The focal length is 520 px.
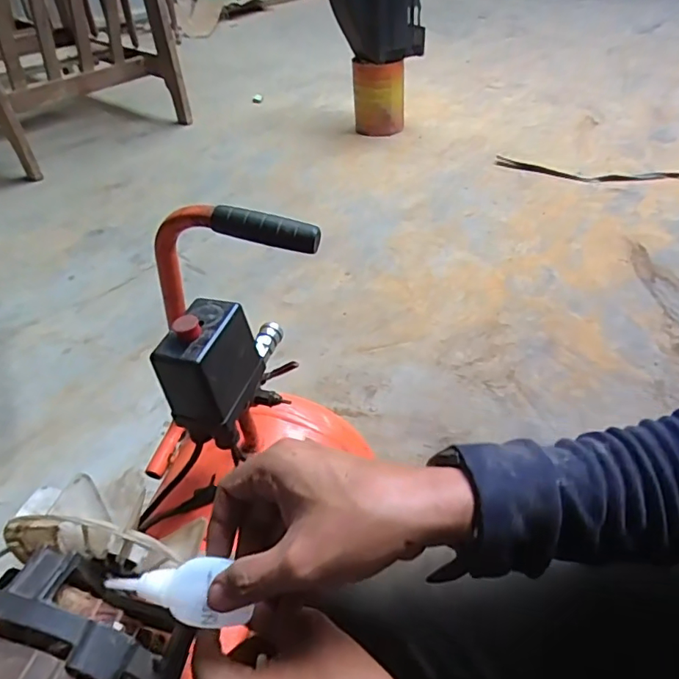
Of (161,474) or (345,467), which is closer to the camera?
(345,467)

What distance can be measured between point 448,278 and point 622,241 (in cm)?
47.0

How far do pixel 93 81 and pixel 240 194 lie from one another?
2.704 feet

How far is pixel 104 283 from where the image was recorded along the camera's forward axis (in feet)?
4.113

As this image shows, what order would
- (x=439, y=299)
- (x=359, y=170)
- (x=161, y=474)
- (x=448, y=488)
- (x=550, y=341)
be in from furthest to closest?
(x=359, y=170)
(x=439, y=299)
(x=550, y=341)
(x=161, y=474)
(x=448, y=488)

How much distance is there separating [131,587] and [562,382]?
81.8 centimetres

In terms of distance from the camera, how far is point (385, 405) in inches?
36.31

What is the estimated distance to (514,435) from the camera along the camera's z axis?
2.814ft

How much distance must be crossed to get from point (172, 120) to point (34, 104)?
498 mm

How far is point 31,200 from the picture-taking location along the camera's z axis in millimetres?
1598

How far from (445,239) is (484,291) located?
236 mm

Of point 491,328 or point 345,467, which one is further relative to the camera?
point 491,328

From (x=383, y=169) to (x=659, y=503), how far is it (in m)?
1.436

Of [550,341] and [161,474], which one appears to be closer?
[161,474]

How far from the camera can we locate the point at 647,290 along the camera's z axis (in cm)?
112.0

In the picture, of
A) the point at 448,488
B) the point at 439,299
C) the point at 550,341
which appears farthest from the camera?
the point at 439,299

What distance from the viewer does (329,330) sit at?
1.076 m

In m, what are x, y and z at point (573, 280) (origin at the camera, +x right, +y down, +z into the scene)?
(0.532, -0.136, 1.144)

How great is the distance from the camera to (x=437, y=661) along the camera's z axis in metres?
0.372

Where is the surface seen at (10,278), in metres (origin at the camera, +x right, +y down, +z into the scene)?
(-0.800, -0.151, 1.299)

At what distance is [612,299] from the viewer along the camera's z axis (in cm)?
109.7

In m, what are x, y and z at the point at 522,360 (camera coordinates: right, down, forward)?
(0.357, 0.039, 0.994)

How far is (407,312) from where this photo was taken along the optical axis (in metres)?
1.122
